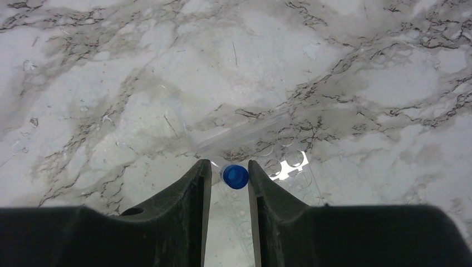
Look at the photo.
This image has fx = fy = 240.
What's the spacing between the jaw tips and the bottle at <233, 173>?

From the end effector fingertips to the bottle at <233, 173> it is 10 millimetres.

